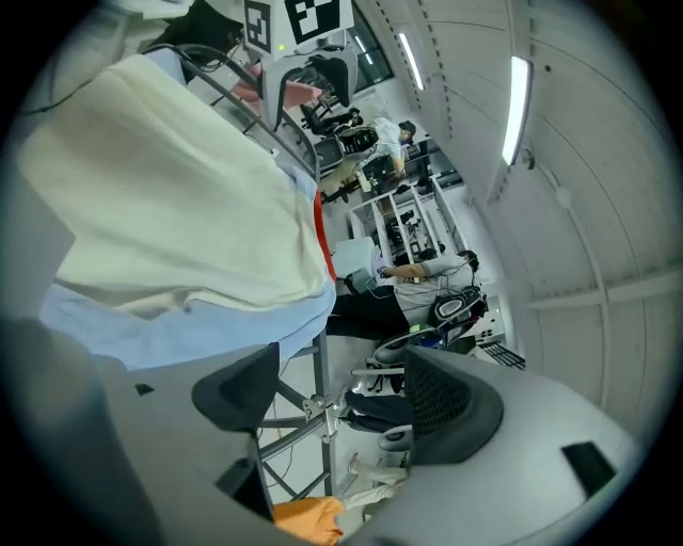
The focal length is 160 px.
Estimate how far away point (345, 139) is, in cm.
145.0
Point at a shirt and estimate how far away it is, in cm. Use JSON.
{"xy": [416, 299], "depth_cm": 101.7}
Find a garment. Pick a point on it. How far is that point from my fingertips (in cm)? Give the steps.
Where the fingertips would meet: pixel (331, 345), depth ≈ 10.7 cm
Garment: pixel (368, 316), depth ≈ 115.2 cm
Forward = object depth - fingertip depth = 115.2 - 10.7 = 104.5 cm
Right of the fingertips ≈ 20.6 cm
Down from the fingertips ≈ 29.2 cm
Distance = √(forward² + right² + down²) = √(104.5² + 20.6² + 29.2²) = 110.4 cm
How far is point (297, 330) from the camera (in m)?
0.25
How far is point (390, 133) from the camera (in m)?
1.29
